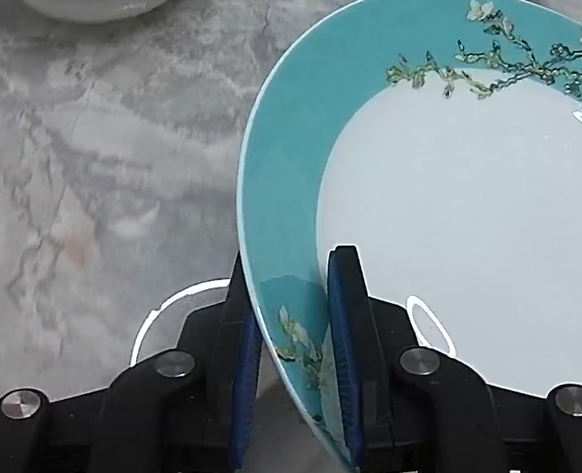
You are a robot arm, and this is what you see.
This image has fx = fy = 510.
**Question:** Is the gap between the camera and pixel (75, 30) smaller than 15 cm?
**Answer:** no

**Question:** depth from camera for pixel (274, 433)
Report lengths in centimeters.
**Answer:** 19.4

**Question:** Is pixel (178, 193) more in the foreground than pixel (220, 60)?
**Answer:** yes

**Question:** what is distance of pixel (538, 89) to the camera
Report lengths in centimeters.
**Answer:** 18.3

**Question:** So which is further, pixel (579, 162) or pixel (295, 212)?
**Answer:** pixel (579, 162)

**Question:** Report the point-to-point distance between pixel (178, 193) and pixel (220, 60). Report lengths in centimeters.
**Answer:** 8.7

